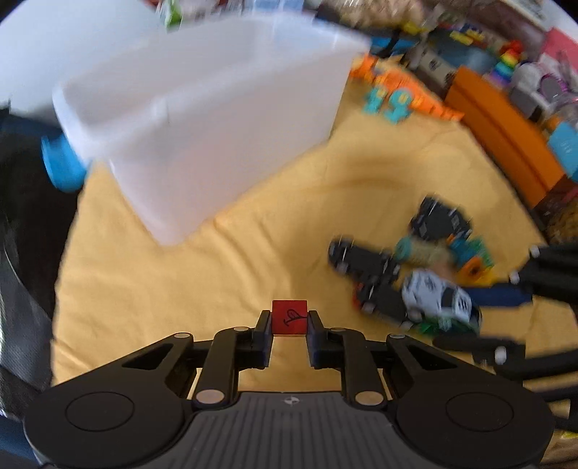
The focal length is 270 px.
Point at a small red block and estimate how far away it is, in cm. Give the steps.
Position in the image: (289, 318)
Edges: (289, 299), (289, 335)
Size in pixels = 335 − 299 = 36 px
Physical size ≈ 2.1 cm
Distance = focal length × physical size ÷ size in pixels = 270 × 2.1 ÷ 36 = 15.8 cm
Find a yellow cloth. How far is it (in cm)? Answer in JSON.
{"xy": [180, 288], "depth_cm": 20.4}
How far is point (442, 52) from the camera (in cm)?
45.6
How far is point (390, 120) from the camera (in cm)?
35.5
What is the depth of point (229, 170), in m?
0.208
